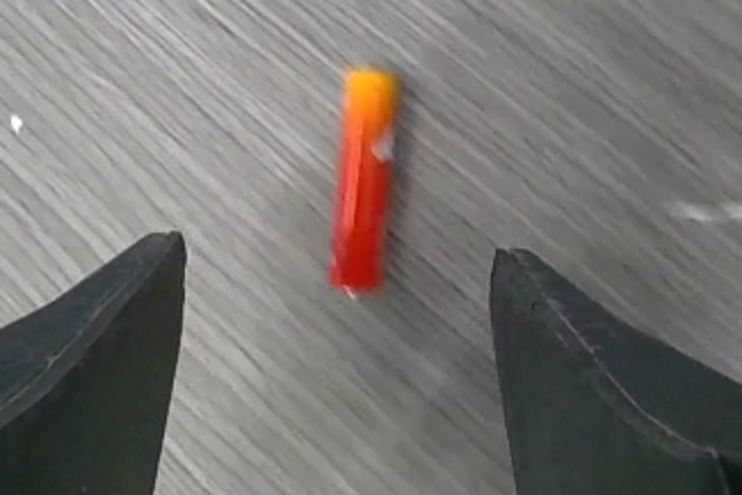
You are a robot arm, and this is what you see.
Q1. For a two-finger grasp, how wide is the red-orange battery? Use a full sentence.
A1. The physical width of the red-orange battery comes out to 1.1 cm.

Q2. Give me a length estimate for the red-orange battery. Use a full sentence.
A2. End to end, the red-orange battery spans about 4.3 cm.

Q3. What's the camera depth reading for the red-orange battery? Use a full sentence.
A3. The red-orange battery lies at roughly 17.0 cm from the camera.

